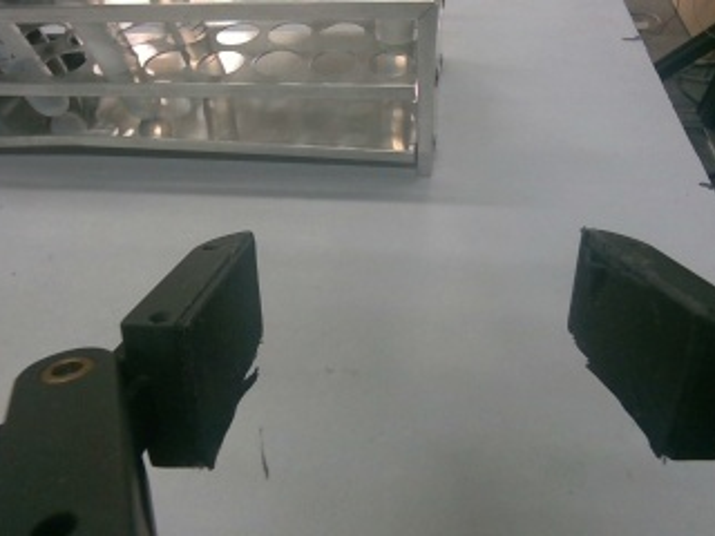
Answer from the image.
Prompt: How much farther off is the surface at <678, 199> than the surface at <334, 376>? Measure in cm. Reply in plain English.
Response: The offset in depth of the surface at <678, 199> relative to the surface at <334, 376> is 3.2 cm.

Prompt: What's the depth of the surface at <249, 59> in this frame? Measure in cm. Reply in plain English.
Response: The surface at <249, 59> lies at roughly 18.5 cm from the camera.

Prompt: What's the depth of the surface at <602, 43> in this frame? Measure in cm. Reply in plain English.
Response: From where the picture was taken, the surface at <602, 43> is about 26.6 cm away.

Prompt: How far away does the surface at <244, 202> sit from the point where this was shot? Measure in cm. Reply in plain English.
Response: From the viewpoint of this photo, the surface at <244, 202> is 20.9 cm away.

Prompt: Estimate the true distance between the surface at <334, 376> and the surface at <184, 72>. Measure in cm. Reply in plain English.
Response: The distance of the surface at <334, 376> from the surface at <184, 72> is about 13.1 cm.

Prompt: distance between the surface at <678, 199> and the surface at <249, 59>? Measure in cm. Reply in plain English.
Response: From the surface at <678, 199> to the surface at <249, 59> it is 17.7 cm.

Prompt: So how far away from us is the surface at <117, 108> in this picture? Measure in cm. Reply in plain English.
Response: The surface at <117, 108> is at a depth of 21.1 cm.

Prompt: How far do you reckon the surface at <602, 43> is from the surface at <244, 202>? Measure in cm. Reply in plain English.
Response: The 3D distance between the surface at <602, 43> and the surface at <244, 202> comes to 21.8 cm.

